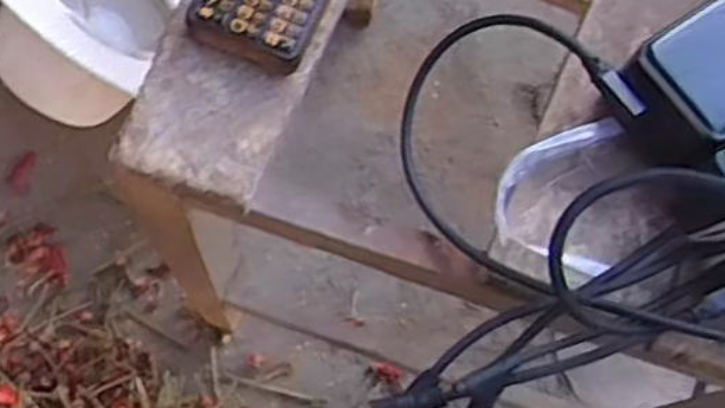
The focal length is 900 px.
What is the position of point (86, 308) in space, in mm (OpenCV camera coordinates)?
(-253, 96, 804)

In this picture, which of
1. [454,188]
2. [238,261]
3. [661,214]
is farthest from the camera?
[454,188]

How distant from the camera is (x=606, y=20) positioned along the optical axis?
44.6cm

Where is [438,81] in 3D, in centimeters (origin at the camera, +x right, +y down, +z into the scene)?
(7.2, -12.1, 89.8)

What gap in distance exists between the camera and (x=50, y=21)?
664mm

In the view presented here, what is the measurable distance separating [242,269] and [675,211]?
37.2 centimetres

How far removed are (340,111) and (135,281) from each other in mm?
258

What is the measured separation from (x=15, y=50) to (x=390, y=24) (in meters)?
0.369

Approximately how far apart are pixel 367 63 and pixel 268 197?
501mm

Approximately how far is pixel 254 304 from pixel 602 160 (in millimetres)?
340

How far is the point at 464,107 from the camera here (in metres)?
0.891

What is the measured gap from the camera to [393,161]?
864 millimetres

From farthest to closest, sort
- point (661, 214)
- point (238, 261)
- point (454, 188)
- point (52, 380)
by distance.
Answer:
point (454, 188) > point (52, 380) > point (238, 261) > point (661, 214)

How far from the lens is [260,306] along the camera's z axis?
27.08 inches

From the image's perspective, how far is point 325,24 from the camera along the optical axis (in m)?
0.437

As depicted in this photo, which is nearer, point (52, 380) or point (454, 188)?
point (52, 380)

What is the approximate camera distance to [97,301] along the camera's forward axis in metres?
0.806

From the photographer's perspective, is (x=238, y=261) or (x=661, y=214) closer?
(x=661, y=214)

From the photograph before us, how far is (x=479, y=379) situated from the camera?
38.4 cm

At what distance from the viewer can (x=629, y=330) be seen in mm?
374

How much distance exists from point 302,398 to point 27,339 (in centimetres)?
25.5

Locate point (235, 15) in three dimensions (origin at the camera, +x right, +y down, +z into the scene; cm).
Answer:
(-5.9, -8.6, 40.9)
